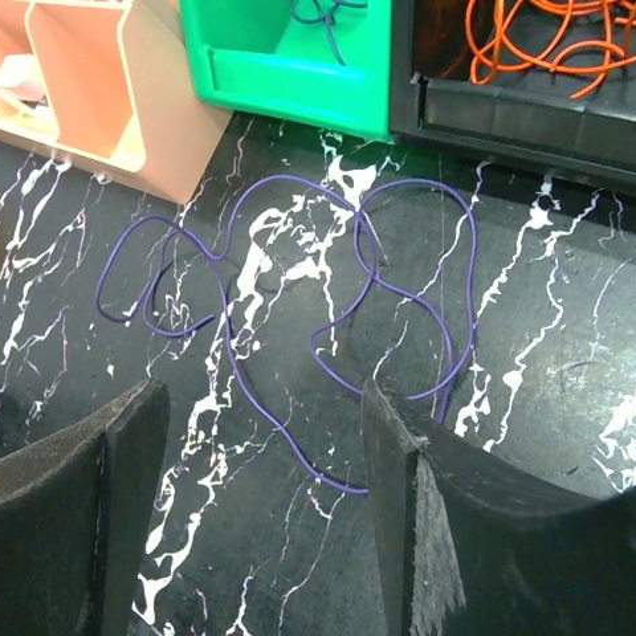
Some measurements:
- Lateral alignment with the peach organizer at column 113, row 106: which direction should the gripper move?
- left
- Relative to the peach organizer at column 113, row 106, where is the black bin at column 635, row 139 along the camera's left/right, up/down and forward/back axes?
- right by 0.230m, down by 0.077m and back by 0.176m
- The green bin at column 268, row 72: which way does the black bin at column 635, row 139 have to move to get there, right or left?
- left
